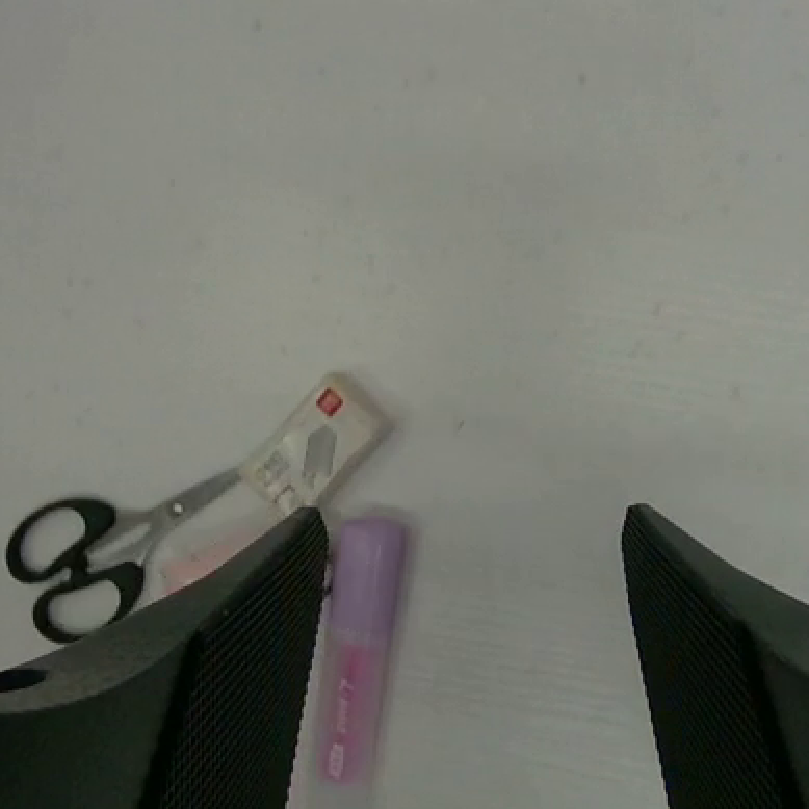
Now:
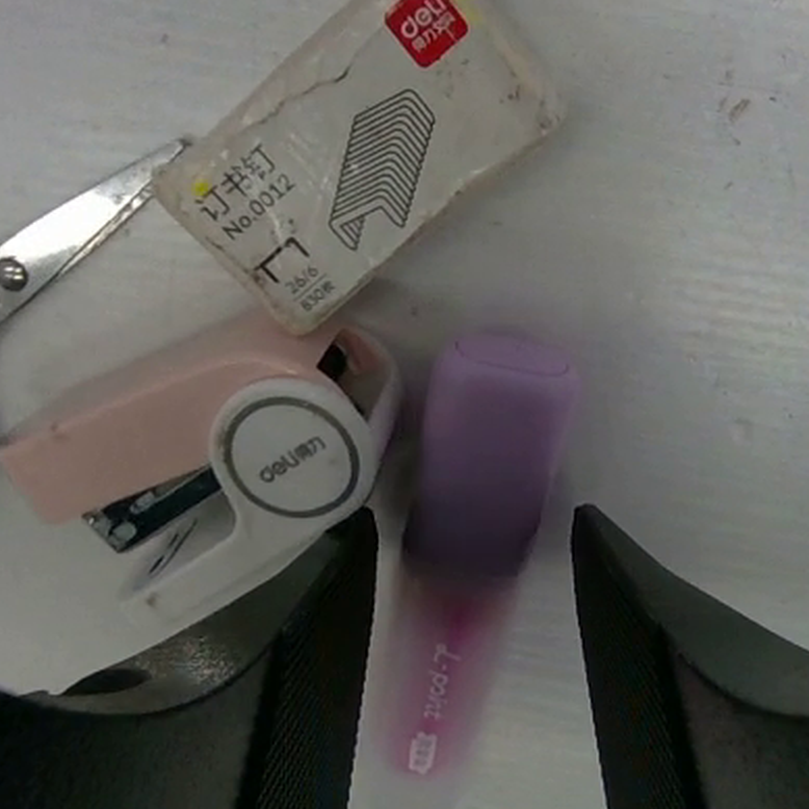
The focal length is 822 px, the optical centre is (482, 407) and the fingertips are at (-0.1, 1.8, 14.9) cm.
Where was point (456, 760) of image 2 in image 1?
[364, 766]
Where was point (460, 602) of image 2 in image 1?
[354, 650]
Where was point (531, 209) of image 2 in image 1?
[385, 464]
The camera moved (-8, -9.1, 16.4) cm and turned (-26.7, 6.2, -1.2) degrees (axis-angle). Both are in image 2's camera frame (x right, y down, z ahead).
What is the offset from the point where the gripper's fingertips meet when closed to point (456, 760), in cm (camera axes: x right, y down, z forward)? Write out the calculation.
In image 1: (364, 766)
Lens distortion: small
With the camera's turn undone = (364, 766) rotated by (26.7, -6.2, 1.2) degrees = (281, 362)
Shift in y = 362 − 760 = -398 px
Pixels from centre = 362 − 407 = -45 px
Depth = (focal length × move down − pixels from centre × move ahead) / shift = (822 × (-9.1) − (-45) × 16.4) / (-398) = (-7480.2 − (-738)) / (-398) = -6742.2 / (-398) = 16.9 cm
Right of the camera = (x − centre x) × depth / focal length = (456 − 482) × 16.9 / 822 = -0.5 cm
Down from the camera = (y − centre y) × depth / focal length = (760 − 407) × 16.9 / 822 = 7.3 cm
From the fingertips = (right, down, depth) − fingertips = (-0.5, 7.3, 16.9) − (-0.1, 1.8, 14.9) = (-0.4, 5.5, 2.0) cm
Between the fingers? no
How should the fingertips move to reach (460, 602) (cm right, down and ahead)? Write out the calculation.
In image 1: (354, 650)
Lens distortion: small
With the camera's turn undone = (354, 650) rotated by (26.7, -6.2, 1.2) degrees = (263, 256)
Shift in y = 256 − 602 = -346 px
Pixels from centre = 256 − 407 = -151 px
Depth = (focal length × move down − pixels from centre × move ahead) / shift = (822 × (-9.1) − (-151) × 16.4) / (-346) = (-7480.2 − (-2476.4)) / (-346) = -5003.8 / (-346) = 14.5 cm
Right of the camera = (x − centre x) × depth / focal length = (460 − 482) × 14.5 / 822 = -0.4 cm
Down from the camera = (y − centre y) × depth / focal length = (602 − 407) × 14.5 / 822 = 3.4 cm
From the fingertips = (right, down, depth) − fingertips = (-0.4, 3.4, 14.5) − (-0.1, 1.8, 14.9) = (-0.3, 1.6, -0.4) cm
Between the fingers? yes
